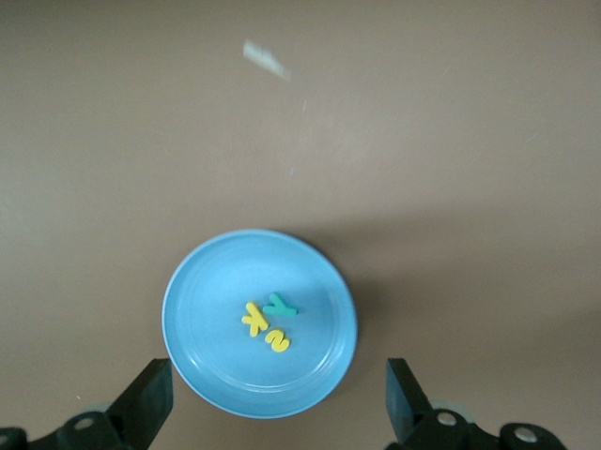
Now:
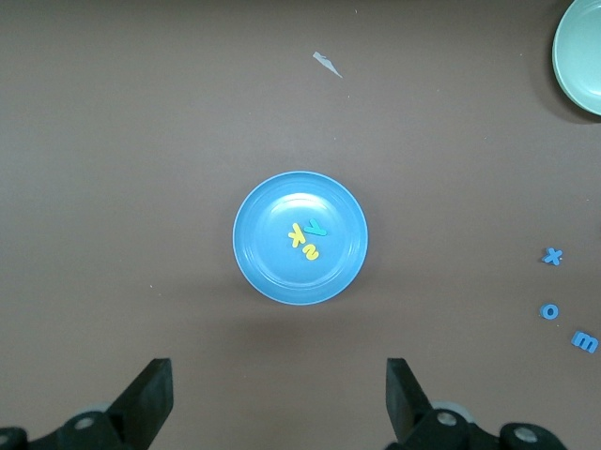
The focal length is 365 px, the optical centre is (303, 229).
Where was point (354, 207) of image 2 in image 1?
[330, 274]
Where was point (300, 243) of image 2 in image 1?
[261, 329]
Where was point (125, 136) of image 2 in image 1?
[5, 207]
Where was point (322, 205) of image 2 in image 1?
[286, 271]
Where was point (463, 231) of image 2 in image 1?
[506, 285]
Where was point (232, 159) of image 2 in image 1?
[151, 221]
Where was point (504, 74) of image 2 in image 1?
[553, 29]
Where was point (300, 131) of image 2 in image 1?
[240, 168]
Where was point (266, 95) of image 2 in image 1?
[183, 121]
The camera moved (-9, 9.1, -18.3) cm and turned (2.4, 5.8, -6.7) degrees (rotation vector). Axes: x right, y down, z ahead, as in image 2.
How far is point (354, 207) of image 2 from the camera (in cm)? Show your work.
Same point in image 1: (330, 274)
Lens distortion: small
With the camera's turn undone = (330, 274) rotated by (-2.4, -5.8, 6.7) degrees = (287, 290)
Parallax in y = 290 - 207 = 83 px
Pixels from centre = 290 - 229 = 61 px
Depth = (focal length * move down - pixels from centre * move ahead) / parallax = (365 * 9.1 - 61 * (-18.3)) / 83 = (3321.5 - (-1116.3)) / 83 = 4437.8 / 83 = 53.5 cm
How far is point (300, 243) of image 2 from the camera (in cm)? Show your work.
Same point in image 1: (261, 329)
Lens distortion: small
With the camera's turn undone = (261, 329) rotated by (-2.4, -5.8, 6.7) degrees = (210, 340)
Parallax in y = 340 - 243 = 97 px
Pixels from centre = 340 - 229 = 111 px
Depth = (focal length * move down - pixels from centre * move ahead) / parallax = (365 * 9.1 - 111 * (-18.3)) / 97 = (3321.5 - (-2031.3)) / 97 = 5352.8 / 97 = 55.2 cm
